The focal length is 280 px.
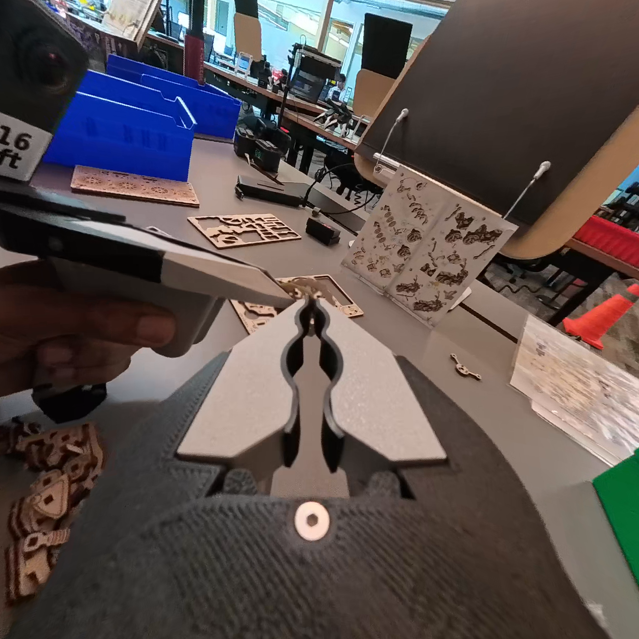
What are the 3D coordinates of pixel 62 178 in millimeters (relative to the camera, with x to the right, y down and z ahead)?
(-369, -201, 404)

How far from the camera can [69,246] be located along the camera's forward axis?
110 millimetres

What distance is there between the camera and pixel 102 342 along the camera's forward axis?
14.9 centimetres

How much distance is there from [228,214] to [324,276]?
20.9 centimetres

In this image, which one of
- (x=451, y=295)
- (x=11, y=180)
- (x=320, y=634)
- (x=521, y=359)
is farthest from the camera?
(x=521, y=359)

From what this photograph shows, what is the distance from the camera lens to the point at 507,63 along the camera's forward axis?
39.1 cm

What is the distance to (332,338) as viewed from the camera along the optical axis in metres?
0.10

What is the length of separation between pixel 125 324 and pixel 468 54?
0.56m

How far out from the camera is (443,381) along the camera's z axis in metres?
0.34

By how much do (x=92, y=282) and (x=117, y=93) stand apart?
64.4 centimetres

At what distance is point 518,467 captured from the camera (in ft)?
0.90

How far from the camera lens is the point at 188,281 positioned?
128 millimetres

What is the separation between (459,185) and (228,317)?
0.36 meters

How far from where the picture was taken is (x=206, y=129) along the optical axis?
848mm

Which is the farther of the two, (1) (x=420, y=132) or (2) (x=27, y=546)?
(1) (x=420, y=132)

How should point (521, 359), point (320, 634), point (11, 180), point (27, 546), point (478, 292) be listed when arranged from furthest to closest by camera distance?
point (478, 292)
point (521, 359)
point (11, 180)
point (27, 546)
point (320, 634)

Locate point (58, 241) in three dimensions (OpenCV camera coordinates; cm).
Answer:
(-10.1, -3.0, 10.8)

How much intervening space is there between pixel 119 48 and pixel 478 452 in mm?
1225

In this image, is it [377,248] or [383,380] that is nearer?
[383,380]

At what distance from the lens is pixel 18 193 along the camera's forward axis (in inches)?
4.53

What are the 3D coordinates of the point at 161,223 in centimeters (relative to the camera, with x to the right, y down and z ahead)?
(-22.2, -13.4, 39.7)

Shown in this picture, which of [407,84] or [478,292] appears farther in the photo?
[478,292]

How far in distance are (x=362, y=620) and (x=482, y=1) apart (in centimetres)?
65.8
